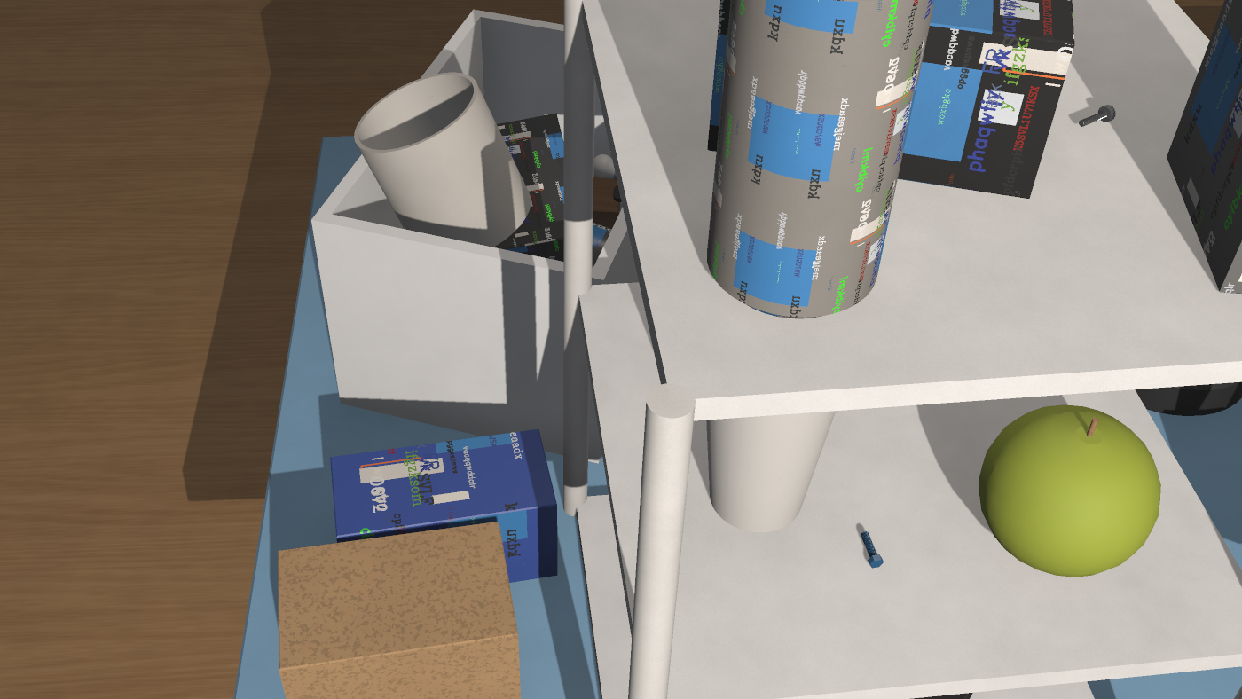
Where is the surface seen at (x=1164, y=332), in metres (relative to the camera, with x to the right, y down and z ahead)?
(0.196, -0.006, 0.476)

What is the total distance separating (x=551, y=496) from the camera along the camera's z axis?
0.826m

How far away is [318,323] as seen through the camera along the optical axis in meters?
1.046

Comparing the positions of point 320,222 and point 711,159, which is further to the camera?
point 320,222

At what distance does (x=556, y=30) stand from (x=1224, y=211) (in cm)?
66.3

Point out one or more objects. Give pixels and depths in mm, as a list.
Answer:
- box (399, 617): 752 mm
- mug (446, 165): 871 mm

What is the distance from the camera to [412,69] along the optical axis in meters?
2.867

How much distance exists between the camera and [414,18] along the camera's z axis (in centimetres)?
303.3

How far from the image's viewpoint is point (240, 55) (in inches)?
113.73

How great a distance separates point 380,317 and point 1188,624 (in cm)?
54.2

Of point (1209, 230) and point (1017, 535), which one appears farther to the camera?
point (1017, 535)

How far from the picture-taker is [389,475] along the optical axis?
835mm

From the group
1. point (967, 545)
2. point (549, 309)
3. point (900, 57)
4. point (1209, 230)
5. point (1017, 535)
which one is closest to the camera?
point (900, 57)

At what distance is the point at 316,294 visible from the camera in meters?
1.073

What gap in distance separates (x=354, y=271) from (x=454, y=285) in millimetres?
72

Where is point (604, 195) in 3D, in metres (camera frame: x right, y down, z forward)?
(-0.013, -0.126, 1.085)

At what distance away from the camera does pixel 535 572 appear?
862mm

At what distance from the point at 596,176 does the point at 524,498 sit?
0.355m
